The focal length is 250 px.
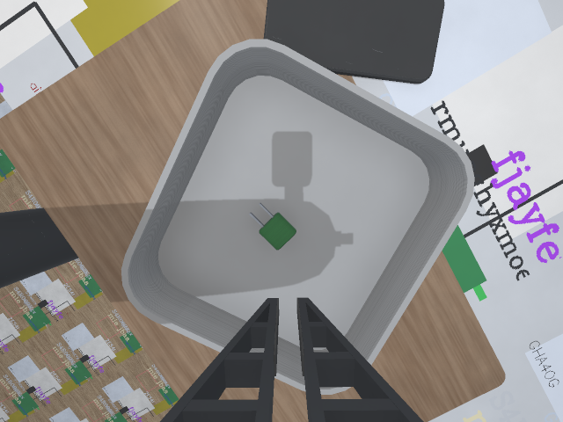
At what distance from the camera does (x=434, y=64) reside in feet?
0.736

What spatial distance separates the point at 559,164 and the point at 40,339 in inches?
76.24

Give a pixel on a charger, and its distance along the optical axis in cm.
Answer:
[275,229], 22.3 cm

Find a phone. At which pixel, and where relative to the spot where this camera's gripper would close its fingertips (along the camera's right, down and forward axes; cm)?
(361, 35), offset (6.6, -19.5, 9.8)

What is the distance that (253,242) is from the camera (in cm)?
24.1

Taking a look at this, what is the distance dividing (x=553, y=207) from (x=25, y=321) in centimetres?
192.8

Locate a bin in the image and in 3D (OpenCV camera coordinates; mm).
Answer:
(310, 171), at (28, -37, 232)

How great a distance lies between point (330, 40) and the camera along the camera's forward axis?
0.213 meters

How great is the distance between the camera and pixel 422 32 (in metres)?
0.213

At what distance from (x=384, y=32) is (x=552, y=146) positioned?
192 millimetres

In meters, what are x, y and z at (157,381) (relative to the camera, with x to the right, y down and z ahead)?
(-0.647, 0.885, 1.284)

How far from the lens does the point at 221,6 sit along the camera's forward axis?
21.7cm

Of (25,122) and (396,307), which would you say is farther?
(25,122)

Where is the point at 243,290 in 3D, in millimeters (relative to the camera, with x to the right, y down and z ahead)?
(-38, 79, 247)

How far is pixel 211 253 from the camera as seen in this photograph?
242mm

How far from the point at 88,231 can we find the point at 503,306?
1.391 feet

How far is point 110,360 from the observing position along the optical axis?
1269mm

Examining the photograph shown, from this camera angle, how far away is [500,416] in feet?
0.882

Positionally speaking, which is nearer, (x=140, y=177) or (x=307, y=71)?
(x=307, y=71)

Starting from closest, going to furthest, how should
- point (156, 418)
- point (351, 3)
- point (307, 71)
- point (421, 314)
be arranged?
point (307, 71), point (351, 3), point (421, 314), point (156, 418)
